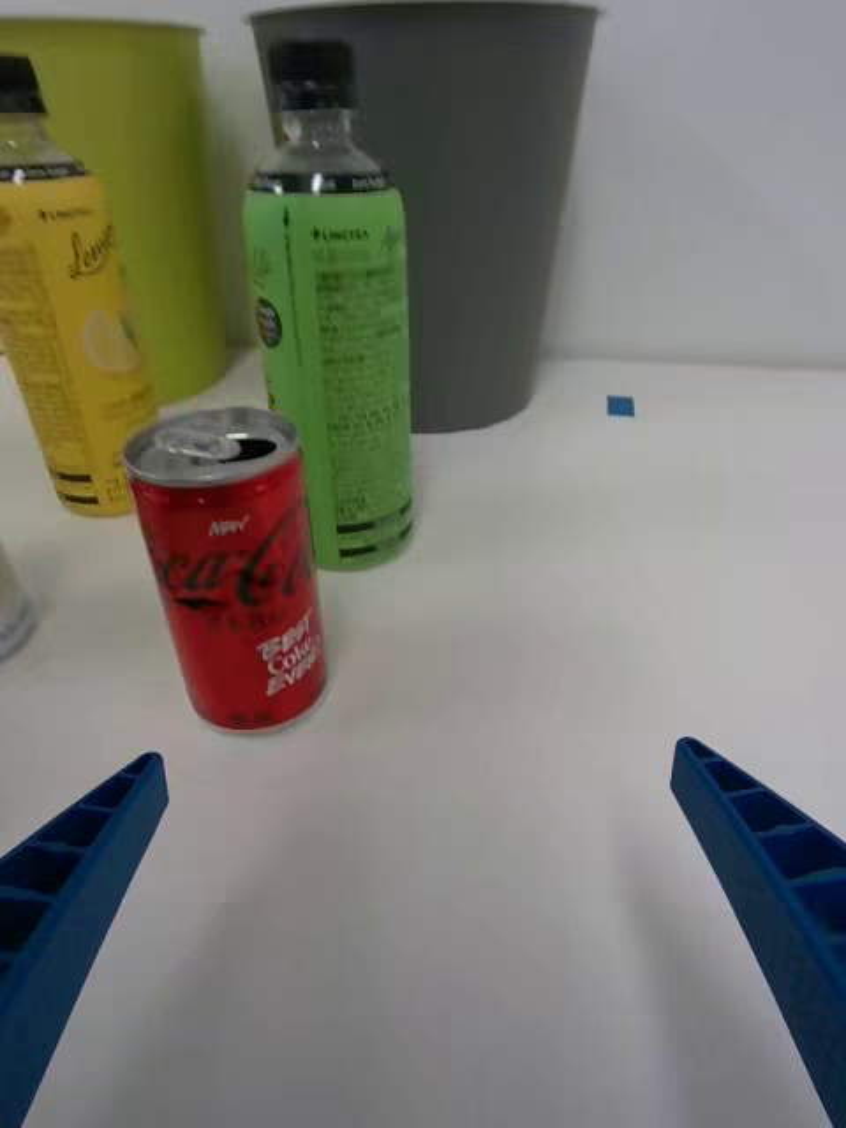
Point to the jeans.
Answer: Not in view
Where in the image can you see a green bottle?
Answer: <337, 372>
